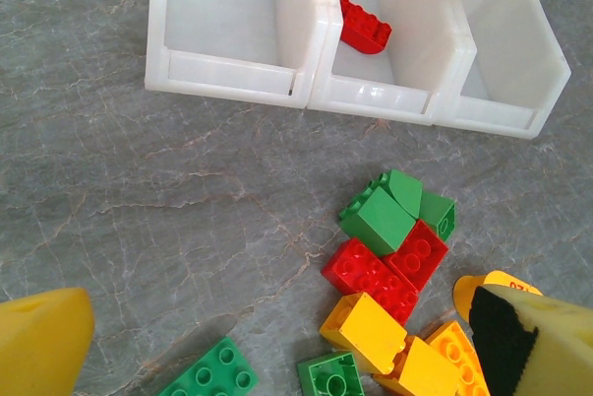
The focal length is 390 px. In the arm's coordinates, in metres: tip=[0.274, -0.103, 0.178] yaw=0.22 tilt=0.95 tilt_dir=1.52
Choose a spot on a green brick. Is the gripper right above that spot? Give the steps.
Green brick: pixel (329, 375)
Where the gripper would land: (185, 332)
Gap right in the image ≈ 0.086 m
Gap up in the image ≈ -0.023 m
Image right, in the arm's axes = (cos(yaw), sin(yaw)) = (cos(0.22), sin(0.22)) = (0.976, 0.218)
Image up, in the arm's axes = (-sin(yaw), cos(yaw)) = (-0.218, 0.976)
Move = gap right * image right + gap up * image up = 0.086 * (0.976, 0.218) + (-0.023) * (-0.218, 0.976) = (0.089, -0.004) m
New position = tip + move = (0.274, -0.103) + (0.089, -0.004) = (0.363, -0.107) m
Length of the move = sqrt(0.089^2 + (-0.004)^2) = 0.089 m
Lined up (within 0.02 m)? 0.089 >= 0.02, so no
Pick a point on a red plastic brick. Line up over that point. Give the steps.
Red plastic brick: pixel (367, 33)
Where the gripper would land: (185, 332)
Gap right in the image ≈ 0.140 m
Gap up in the image ≈ 0.258 m
Image right, in the arm's axes = (cos(yaw), sin(yaw)) = (cos(0.22), sin(0.22)) = (0.976, 0.218)
Image up, in the arm's axes = (-sin(yaw), cos(yaw)) = (-0.218, 0.976)
Move = gap right * image right + gap up * image up = 0.140 * (0.976, 0.218) + 0.258 * (-0.218, 0.976) = (0.080, 0.282) m
New position = tip + move = (0.274, -0.103) + (0.080, 0.282) = (0.354, 0.179) m
Length of the move = sqrt(0.080^2 + 0.282^2) = 0.293 m
Lined up before moving (within 0.02 m)? 0.293 >= 0.02, so no
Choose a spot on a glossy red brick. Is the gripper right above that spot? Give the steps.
Glossy red brick: pixel (353, 270)
Where the gripper would land: (185, 332)
Gap right in the image ≈ 0.107 m
Gap up in the image ≈ 0.040 m
Image right, in the arm's axes = (cos(yaw), sin(yaw)) = (cos(0.22), sin(0.22)) = (0.976, 0.218)
Image up, in the arm's axes = (-sin(yaw), cos(yaw)) = (-0.218, 0.976)
Move = gap right * image right + gap up * image up = 0.107 * (0.976, 0.218) + 0.040 * (-0.218, 0.976) = (0.096, 0.062) m
New position = tip + move = (0.274, -0.103) + (0.096, 0.062) = (0.370, -0.041) m
Length of the move = sqrt(0.096^2 + 0.062^2) = 0.114 m
Lined up (within 0.02 m)? 0.114 >= 0.02, so no
